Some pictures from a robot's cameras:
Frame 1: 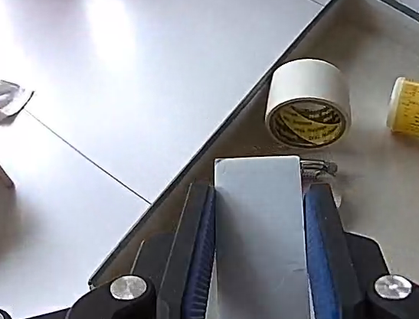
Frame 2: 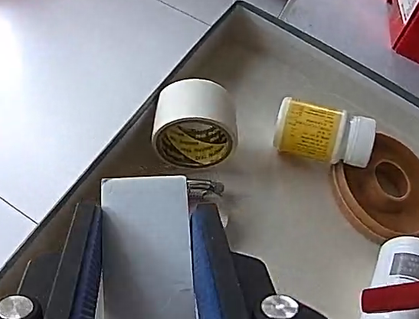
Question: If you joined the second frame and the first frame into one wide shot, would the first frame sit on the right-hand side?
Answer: No.

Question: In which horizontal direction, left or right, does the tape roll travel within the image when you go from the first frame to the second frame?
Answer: Left.

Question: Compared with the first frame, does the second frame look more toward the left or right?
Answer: Right.

